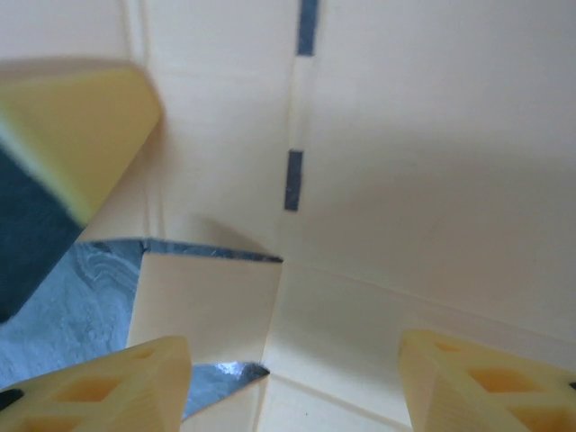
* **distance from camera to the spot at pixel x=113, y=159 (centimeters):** 9
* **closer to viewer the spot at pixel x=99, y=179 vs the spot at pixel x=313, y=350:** spot at pixel x=99, y=179
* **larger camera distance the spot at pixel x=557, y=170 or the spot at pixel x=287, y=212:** spot at pixel x=287, y=212
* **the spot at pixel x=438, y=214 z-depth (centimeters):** 9
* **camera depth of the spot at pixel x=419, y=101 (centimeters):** 8
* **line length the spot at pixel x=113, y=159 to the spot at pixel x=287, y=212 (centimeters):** 5
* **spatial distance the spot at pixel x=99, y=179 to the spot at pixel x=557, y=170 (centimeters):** 11
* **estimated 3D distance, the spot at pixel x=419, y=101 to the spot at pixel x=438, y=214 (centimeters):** 3
